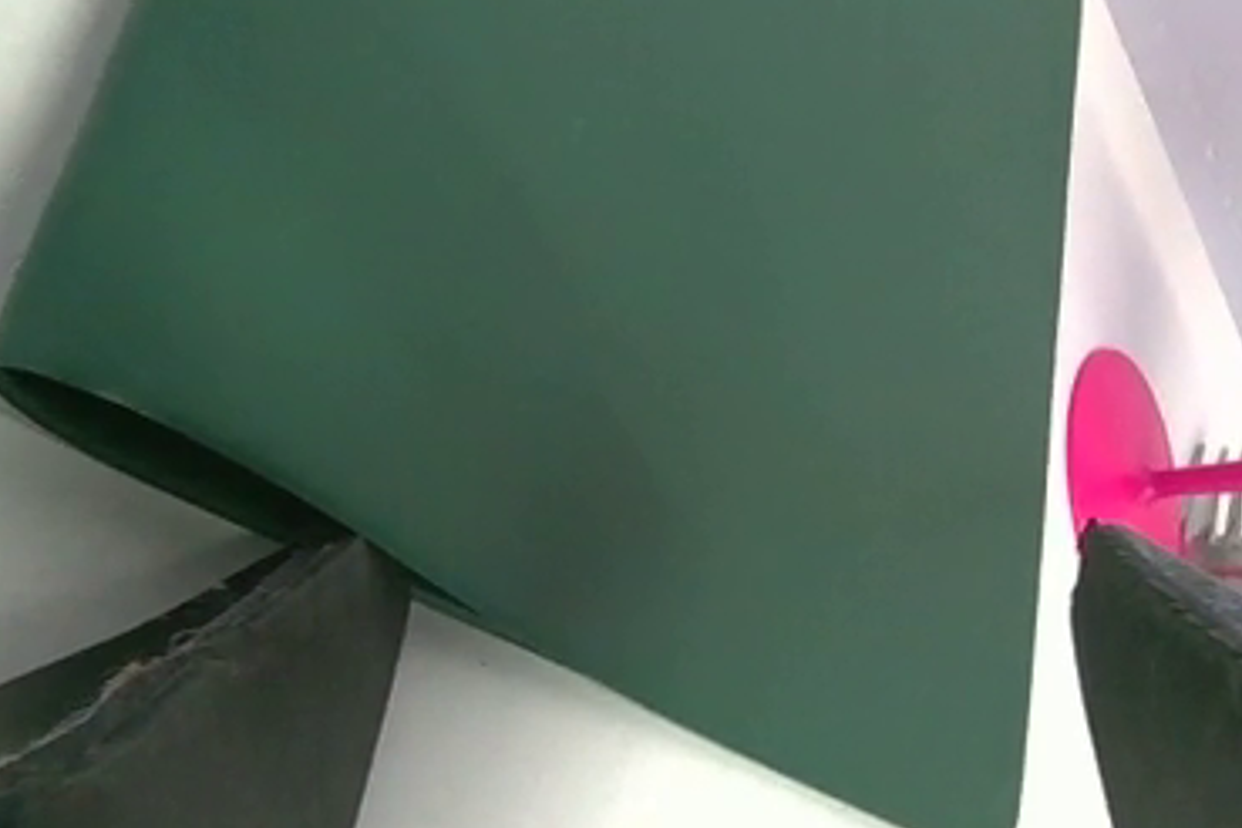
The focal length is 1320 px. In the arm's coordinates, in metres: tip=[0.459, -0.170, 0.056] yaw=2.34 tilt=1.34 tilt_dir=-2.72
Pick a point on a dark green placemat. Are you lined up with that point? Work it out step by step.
Dark green placemat: at (563, 190)
Spot straight below the gripper: (509, 580)
Gap right in the image ≈ 0.003 m
Gap up in the image ≈ 0.055 m
Image right, in the arm's axes = (cos(yaw), sin(yaw)) = (cos(2.34), sin(2.34)) = (-0.696, 0.718)
Image up, in the arm's axes = (-sin(yaw), cos(yaw)) = (-0.718, -0.696)
Move = gap right * image right + gap up * image up = 0.003 * (-0.696, 0.718) + 0.055 * (-0.718, -0.696) = (-0.042, -0.036) m
New position = tip + move = (0.459, -0.170) + (-0.042, -0.036) = (0.417, -0.206) m
Distance to move = sqrt((-0.042)^2 + (-0.036)^2) = 0.055 m
Lined up (within 0.02 m)? 0.055 >= 0.02, so no
